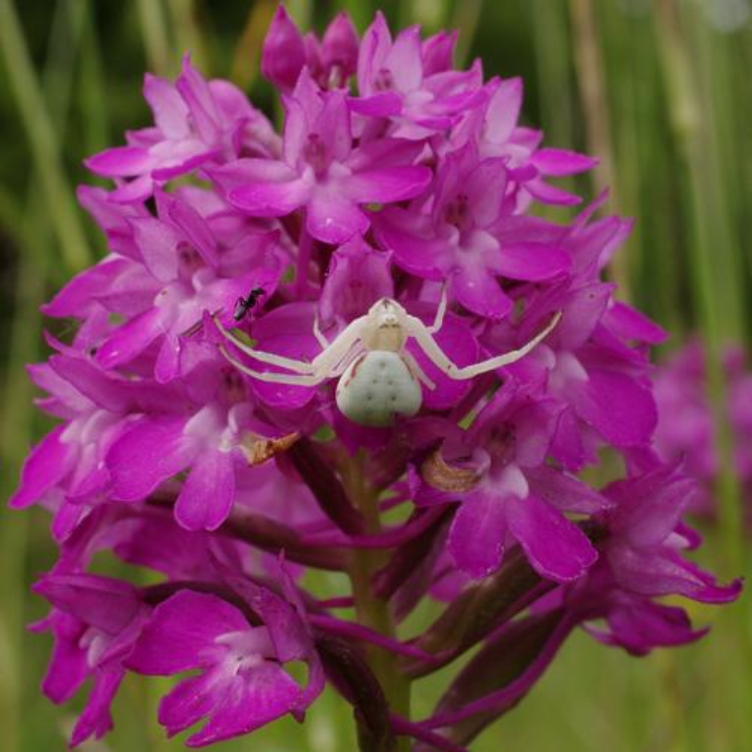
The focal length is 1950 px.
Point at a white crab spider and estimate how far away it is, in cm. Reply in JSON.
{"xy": [376, 361], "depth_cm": 12.0}
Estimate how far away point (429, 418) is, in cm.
12.3
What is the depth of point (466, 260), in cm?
12.8
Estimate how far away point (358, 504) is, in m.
0.13
